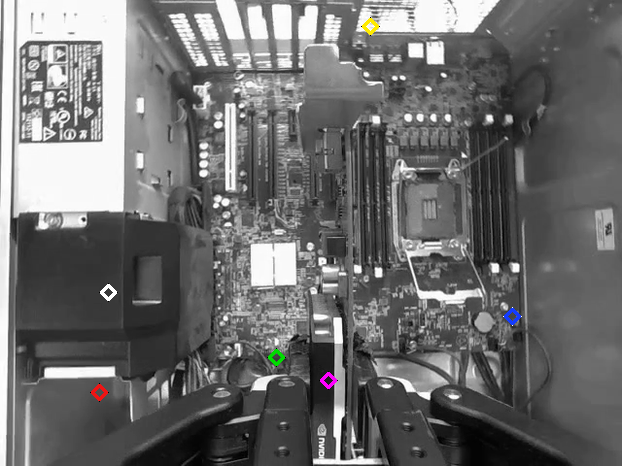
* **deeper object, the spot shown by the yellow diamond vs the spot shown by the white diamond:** spot shown by the yellow diamond
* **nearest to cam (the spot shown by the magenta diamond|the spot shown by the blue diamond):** spot shown by the magenta diamond
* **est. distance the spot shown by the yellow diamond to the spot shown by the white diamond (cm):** 31.1
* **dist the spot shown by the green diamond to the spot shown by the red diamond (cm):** 15.3
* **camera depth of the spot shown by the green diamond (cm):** 37.3
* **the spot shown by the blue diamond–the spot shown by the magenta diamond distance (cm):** 32.6
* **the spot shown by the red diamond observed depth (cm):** 29.1
